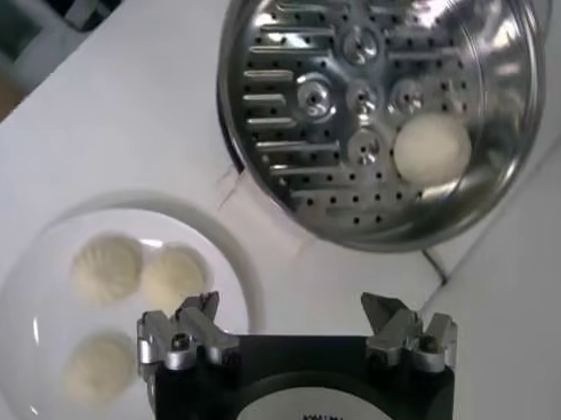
From this vantage point, how far off is point (423, 299)? Give it in centimetres. No need to be exact. Digits only.
Answer: 57
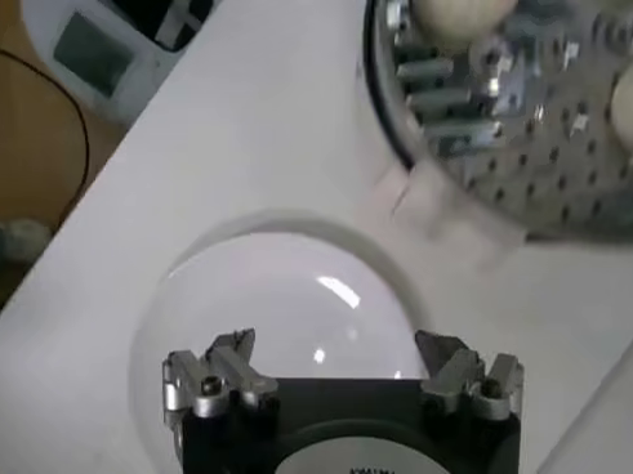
From this vantage point, how far off is point (89, 202)? Give it in centimetres. No need to be exact. Digits only.
Answer: 46
